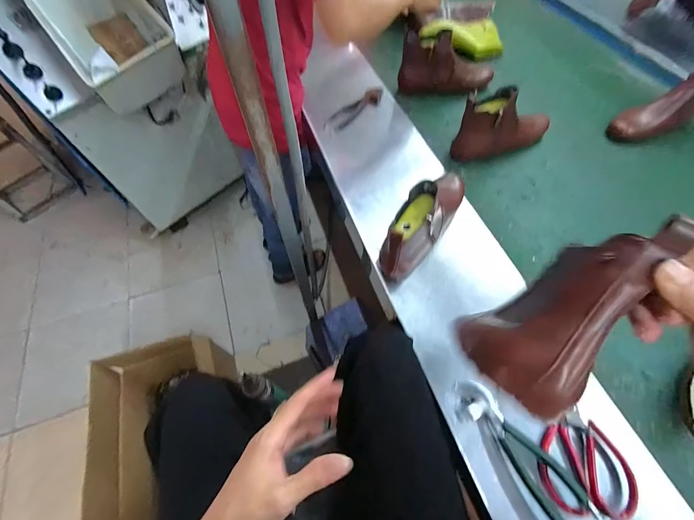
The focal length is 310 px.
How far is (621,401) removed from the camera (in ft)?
1.558

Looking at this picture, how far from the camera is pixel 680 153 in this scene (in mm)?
695

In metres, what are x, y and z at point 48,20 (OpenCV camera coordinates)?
(-0.760, -0.609, 0.788)

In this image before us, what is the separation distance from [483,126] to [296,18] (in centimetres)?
45.2

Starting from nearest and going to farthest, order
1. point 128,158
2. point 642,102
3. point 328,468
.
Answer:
point 328,468
point 642,102
point 128,158

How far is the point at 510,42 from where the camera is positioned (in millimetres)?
975

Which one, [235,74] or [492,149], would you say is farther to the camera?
[492,149]

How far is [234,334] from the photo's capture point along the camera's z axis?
4.368 ft

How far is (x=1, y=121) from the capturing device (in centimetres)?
147.8

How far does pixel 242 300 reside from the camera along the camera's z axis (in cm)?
139.9

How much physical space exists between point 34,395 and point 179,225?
870 mm

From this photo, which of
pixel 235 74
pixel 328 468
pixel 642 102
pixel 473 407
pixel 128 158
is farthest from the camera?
pixel 128 158

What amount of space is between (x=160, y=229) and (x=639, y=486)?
1.726 meters

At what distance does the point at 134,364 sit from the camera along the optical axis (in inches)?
35.10

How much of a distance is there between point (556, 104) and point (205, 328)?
1.480 meters

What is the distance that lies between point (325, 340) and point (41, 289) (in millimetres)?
1372

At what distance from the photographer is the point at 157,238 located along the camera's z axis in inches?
59.59

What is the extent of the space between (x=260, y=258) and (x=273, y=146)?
108.3cm

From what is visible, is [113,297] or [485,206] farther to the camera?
[113,297]

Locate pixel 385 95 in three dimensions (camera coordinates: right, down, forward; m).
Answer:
(0.098, -0.421, 0.792)

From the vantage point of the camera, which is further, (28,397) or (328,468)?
(28,397)

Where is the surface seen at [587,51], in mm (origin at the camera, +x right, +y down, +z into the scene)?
(714, -620, 920)

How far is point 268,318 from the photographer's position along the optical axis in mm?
1334
